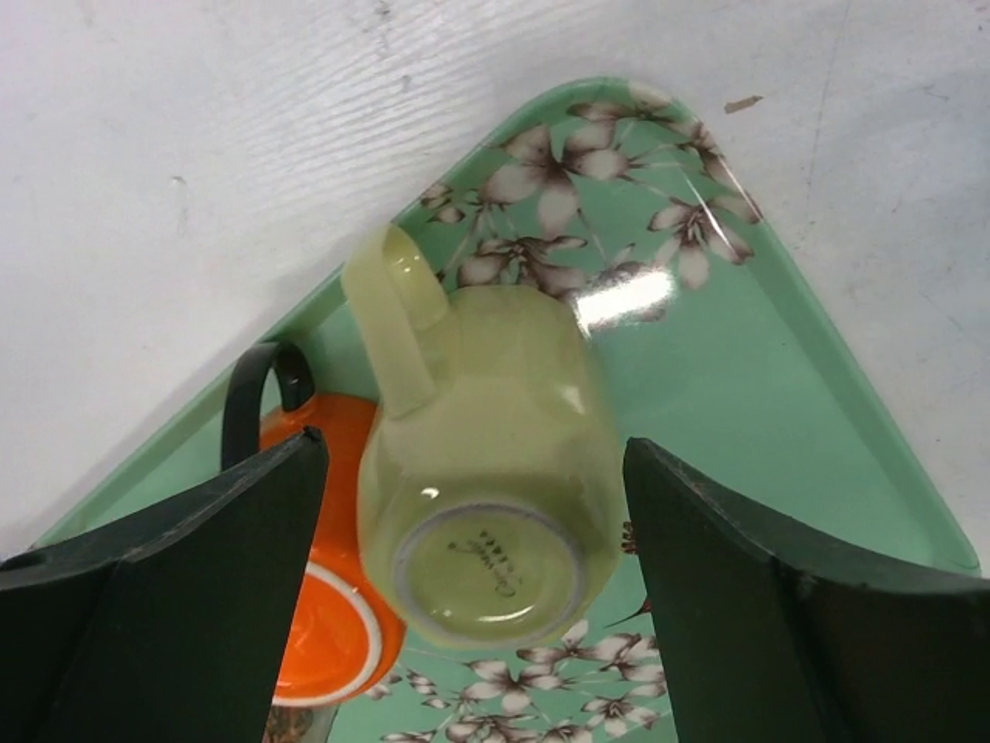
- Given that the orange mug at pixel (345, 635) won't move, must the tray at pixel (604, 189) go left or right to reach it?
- Left.
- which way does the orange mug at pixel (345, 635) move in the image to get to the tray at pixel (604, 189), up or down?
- Up.
